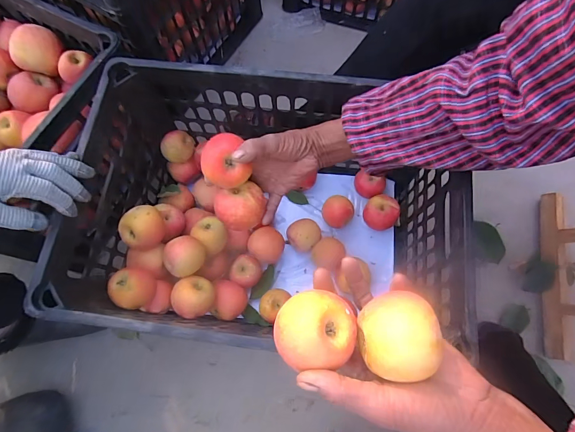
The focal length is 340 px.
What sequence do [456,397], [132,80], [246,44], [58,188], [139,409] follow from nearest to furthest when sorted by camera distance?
[456,397]
[58,188]
[132,80]
[139,409]
[246,44]

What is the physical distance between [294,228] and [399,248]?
0.189 metres

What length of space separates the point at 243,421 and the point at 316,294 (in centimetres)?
43.8

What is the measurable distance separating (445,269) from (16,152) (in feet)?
1.657

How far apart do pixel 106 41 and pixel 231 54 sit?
32.7 centimetres

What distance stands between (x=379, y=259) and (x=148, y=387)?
0.459 metres

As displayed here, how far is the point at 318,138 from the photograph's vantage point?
42.3cm

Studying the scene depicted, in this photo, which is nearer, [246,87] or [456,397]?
[456,397]

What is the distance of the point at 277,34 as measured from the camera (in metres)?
0.777

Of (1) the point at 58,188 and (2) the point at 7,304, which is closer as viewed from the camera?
(1) the point at 58,188

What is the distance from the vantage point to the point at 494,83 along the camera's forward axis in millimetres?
313

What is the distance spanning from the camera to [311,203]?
66.0 centimetres

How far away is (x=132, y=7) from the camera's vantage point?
494 millimetres

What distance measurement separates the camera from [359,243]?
629 millimetres

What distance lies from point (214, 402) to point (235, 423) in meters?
0.048

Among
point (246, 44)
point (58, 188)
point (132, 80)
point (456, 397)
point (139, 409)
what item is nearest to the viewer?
point (456, 397)

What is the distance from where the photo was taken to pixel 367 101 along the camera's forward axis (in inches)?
15.37

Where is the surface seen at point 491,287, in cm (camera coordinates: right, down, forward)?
(37.0, 13.1, 62.2)

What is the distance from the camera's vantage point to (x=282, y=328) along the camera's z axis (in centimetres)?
24.5

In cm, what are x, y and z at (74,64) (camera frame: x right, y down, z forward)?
(-32.2, -22.9, 51.8)

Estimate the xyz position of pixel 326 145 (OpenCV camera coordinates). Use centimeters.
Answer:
(4.8, -8.7, 42.2)

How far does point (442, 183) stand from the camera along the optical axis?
44.9 centimetres
